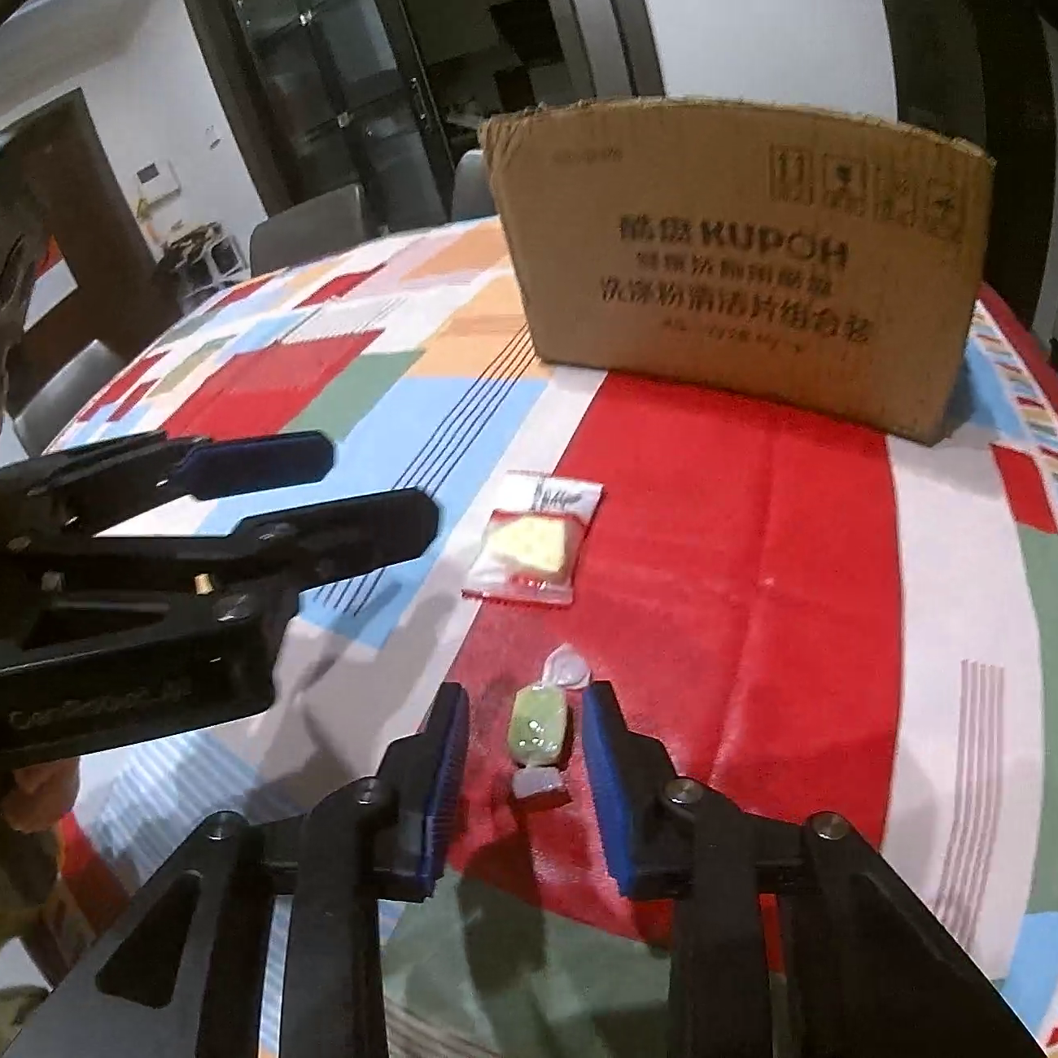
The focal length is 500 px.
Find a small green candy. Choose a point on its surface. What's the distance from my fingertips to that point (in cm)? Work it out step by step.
Where the fingertips would meet: at (528, 698), depth: about 12.9 cm
Small green candy: at (537, 729), depth: about 13.9 cm
Ahead = object depth - fingertip depth = 13.9 - 12.9 = 1.0 cm
Right of the fingertips: about 0.3 cm
Down from the fingertips: about 1.2 cm
Distance = sqrt(ahead^2 + right^2 + down^2) = sqrt(1.0^2 + 0.3^2 + 1.2^2) = 1.6 cm
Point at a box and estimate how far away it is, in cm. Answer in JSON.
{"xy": [790, 255], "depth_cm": 16.0}
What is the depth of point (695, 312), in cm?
21.1
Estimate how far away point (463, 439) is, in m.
0.26
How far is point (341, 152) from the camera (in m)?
1.30
